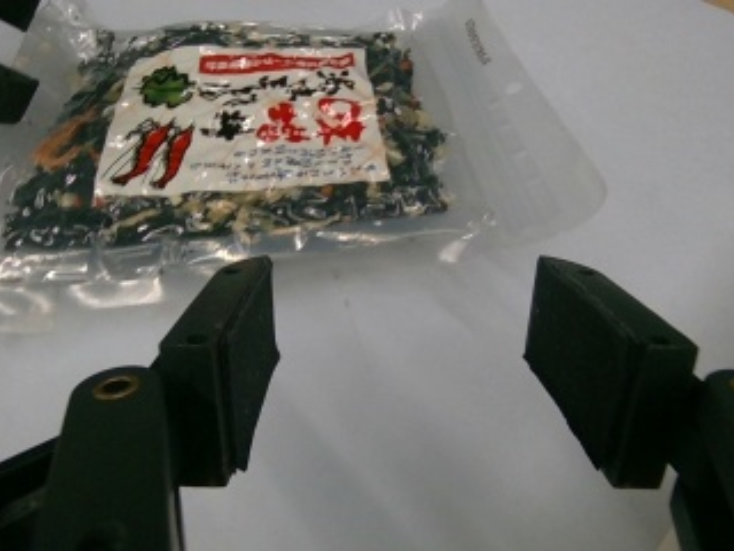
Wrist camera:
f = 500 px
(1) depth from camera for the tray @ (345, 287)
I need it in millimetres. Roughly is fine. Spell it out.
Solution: not visible
(2) please estimate depth for point (441, 138)
I need it in millimetres. Roughly is fine. Spell it out.
Solution: two hundred thirty millimetres
(3) Need depth of point (627, 109) from the camera. I need it in millimetres. Roughly is fine. Spell it out.
Solution: two hundred sixty-seven millimetres
(4) What's the camera depth reading for the bag @ (228, 138), in millimetres? Roughly is fine. Spell it out.
Solution: two hundred thirteen millimetres
